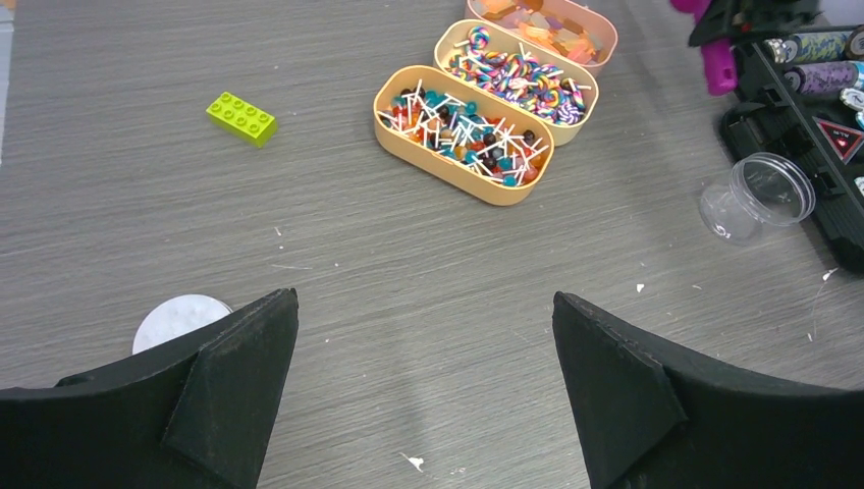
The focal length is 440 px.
**Question:** Please check if the green brick's width goes beyond 20 millimeters.
**Answer:** yes

**Question:** how long the green brick is?
**Answer:** approx. 69 millimeters

**Question:** So how far is the white disc at (178, 319) from the candies at (464, 130)?
**Answer:** approx. 331 millimeters

**Question:** Depth of the candies from the viewer?
**Answer:** approx. 477 millimeters

**Question:** What depth does the camera see the white disc at?
**Answer:** approx. 376 millimeters

